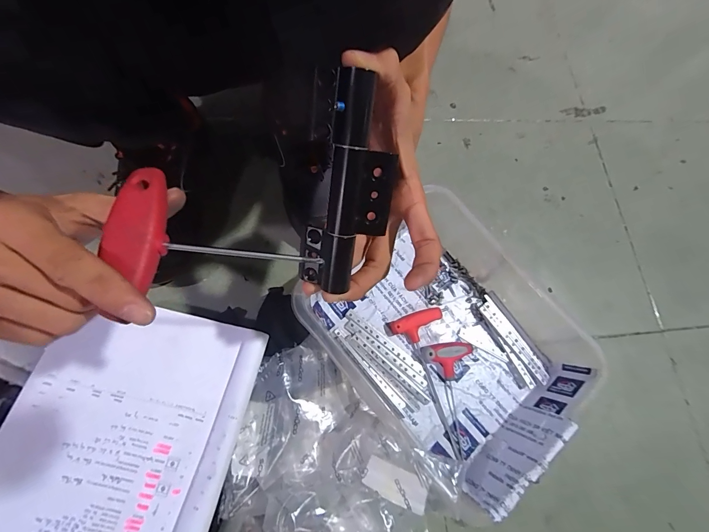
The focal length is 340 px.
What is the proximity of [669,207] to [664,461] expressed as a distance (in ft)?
1.35

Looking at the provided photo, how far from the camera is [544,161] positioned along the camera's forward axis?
60.0 cm

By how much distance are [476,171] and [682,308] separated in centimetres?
37.7

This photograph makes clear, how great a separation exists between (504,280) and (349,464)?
337 millimetres

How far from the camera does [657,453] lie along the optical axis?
448 millimetres

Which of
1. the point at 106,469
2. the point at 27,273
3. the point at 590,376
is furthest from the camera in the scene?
the point at 590,376

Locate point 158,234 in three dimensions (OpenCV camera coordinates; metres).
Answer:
(-0.119, -0.019, 0.205)

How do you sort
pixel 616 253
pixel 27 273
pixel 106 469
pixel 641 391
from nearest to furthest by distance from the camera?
1. pixel 27 273
2. pixel 106 469
3. pixel 641 391
4. pixel 616 253

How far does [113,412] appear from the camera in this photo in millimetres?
336

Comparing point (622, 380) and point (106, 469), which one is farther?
point (622, 380)

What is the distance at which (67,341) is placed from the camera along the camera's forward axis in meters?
0.35

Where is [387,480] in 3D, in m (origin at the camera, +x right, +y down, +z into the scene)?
(0.035, 0.229, 0.359)

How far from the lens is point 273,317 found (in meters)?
0.46

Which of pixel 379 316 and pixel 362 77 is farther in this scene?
pixel 379 316

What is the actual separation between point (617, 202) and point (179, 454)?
29.37 inches

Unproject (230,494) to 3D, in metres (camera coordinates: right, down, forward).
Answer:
(-0.118, 0.217, 0.320)

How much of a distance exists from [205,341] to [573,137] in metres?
0.70

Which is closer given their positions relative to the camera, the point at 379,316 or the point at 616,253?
the point at 379,316

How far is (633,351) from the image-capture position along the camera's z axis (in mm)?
494

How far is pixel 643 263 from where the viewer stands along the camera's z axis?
21.53 inches

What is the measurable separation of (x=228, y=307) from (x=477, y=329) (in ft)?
1.16

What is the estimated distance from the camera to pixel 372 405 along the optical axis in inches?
15.35

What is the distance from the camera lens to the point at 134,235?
0.651 feet
